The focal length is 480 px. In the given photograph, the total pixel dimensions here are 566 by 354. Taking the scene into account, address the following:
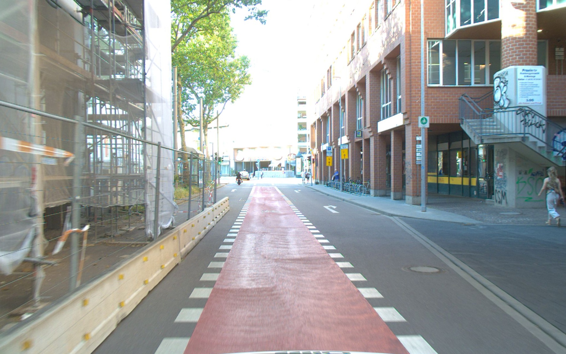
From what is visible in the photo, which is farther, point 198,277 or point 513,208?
point 513,208

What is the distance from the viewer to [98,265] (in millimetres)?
8106

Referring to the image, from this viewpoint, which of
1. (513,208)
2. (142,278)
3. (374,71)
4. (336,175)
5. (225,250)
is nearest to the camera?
(142,278)

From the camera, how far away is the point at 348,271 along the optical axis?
775cm

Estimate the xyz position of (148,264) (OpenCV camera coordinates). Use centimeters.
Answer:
(-174, 108, 594)

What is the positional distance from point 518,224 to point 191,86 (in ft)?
149

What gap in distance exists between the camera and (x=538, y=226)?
13548 mm

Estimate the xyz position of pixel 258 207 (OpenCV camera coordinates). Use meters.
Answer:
(-1.32, 1.44, 21.75)

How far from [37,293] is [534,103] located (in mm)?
18138

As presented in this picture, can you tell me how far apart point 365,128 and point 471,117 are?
11439mm

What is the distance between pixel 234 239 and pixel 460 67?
1601cm

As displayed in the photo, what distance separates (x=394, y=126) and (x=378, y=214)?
9004 millimetres

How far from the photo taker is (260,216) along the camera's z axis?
17402mm

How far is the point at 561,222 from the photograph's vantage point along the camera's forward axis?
45.4ft

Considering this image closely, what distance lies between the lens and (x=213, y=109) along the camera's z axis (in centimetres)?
5185

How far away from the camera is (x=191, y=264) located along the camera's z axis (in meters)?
8.30

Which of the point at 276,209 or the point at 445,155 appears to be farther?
the point at 445,155

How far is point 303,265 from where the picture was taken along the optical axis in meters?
8.25

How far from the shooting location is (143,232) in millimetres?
12540

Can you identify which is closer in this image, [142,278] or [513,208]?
[142,278]

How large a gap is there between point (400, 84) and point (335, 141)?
734 inches

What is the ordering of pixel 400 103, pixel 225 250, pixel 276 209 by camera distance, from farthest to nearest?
1. pixel 400 103
2. pixel 276 209
3. pixel 225 250

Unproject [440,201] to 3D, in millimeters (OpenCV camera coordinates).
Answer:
(7282, 1237, 22652)
